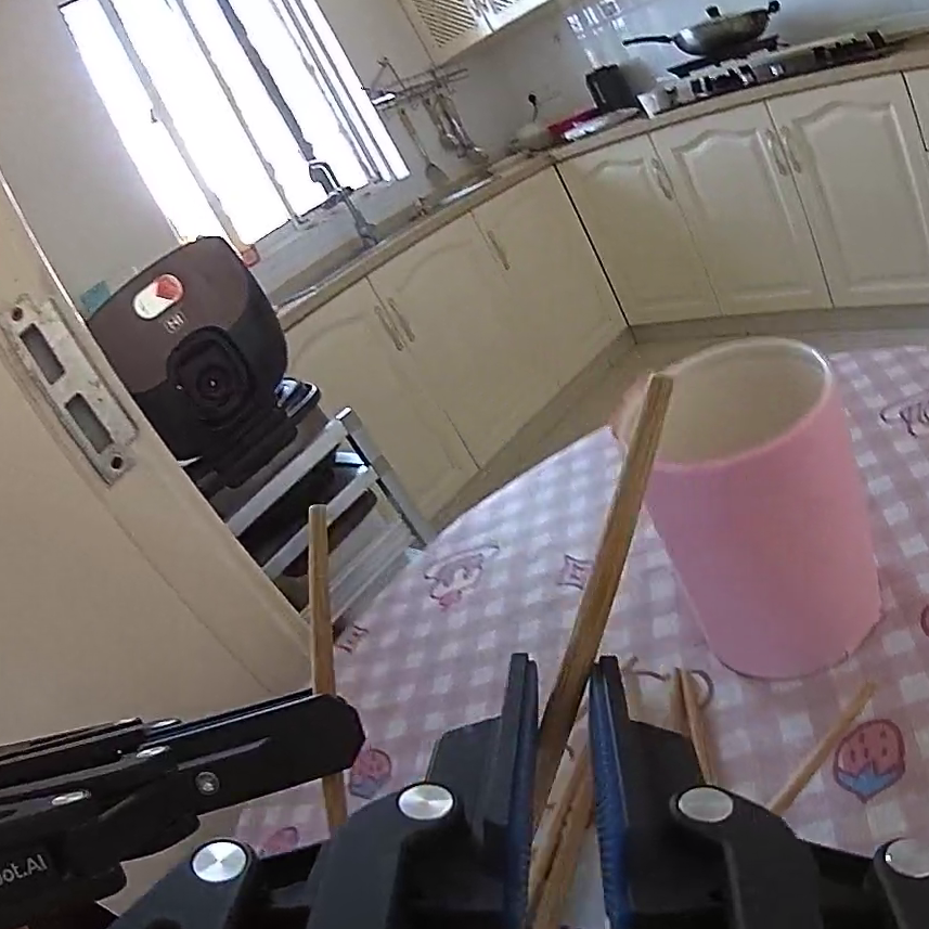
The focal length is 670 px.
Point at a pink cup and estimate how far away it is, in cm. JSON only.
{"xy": [756, 494], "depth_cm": 19.8}
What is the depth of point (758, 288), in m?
1.964
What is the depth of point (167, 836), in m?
0.099
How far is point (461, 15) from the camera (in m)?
2.042
